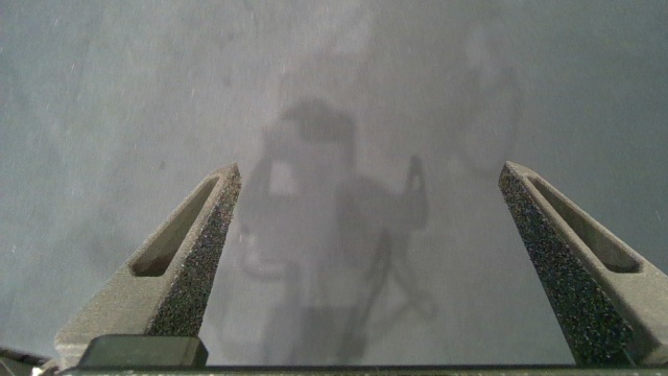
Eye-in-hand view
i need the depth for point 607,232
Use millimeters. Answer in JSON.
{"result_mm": 88}
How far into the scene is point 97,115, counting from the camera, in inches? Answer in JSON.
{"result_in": 8.5}
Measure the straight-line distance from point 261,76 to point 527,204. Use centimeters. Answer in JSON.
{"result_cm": 17.5}
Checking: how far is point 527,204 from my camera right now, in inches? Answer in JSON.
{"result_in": 4.2}
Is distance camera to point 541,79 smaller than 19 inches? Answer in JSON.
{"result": true}
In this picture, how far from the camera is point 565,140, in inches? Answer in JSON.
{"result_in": 9.6}
